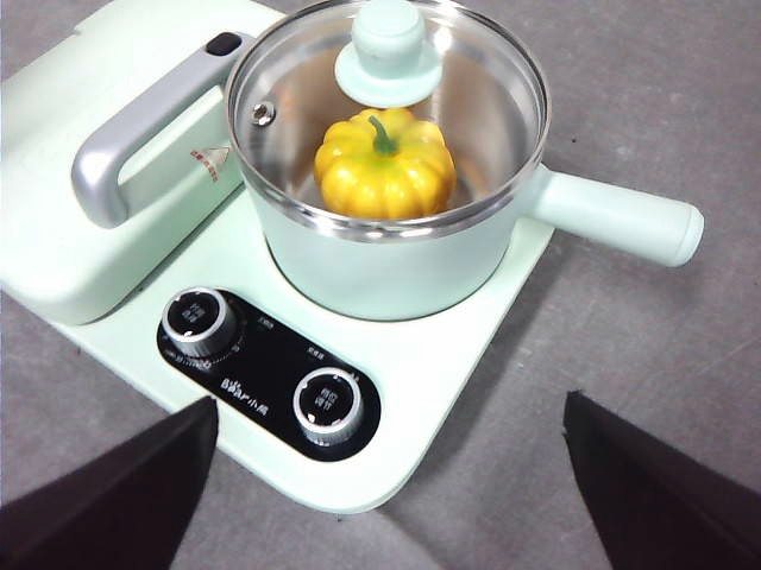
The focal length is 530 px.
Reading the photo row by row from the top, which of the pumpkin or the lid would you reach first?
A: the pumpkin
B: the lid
B
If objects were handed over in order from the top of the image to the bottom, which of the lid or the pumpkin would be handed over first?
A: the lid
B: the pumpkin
A
